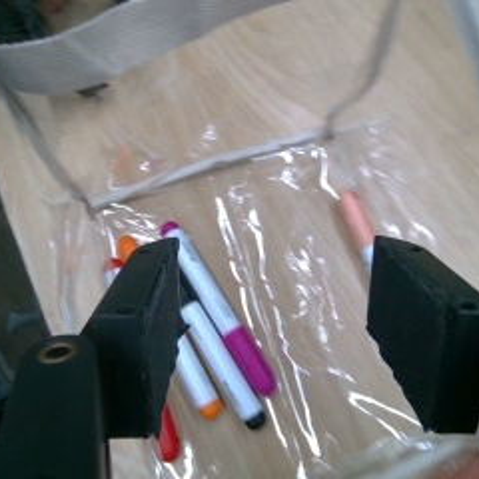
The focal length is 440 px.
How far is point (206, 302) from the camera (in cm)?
28.7
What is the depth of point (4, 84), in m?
0.170
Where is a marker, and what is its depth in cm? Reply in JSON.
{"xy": [238, 340], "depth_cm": 27.9}
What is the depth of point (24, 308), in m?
0.354
